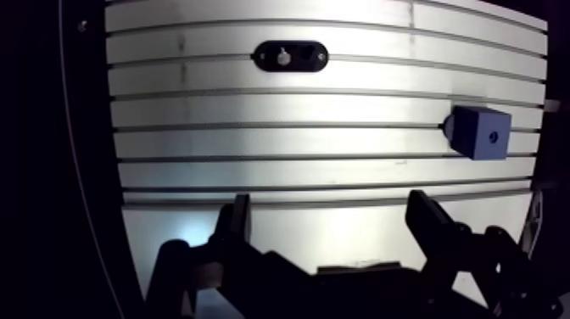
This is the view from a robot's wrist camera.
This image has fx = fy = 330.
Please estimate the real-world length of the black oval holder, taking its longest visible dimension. about 11.0 centimetres
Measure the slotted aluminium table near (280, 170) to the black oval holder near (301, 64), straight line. about 16.1 centimetres
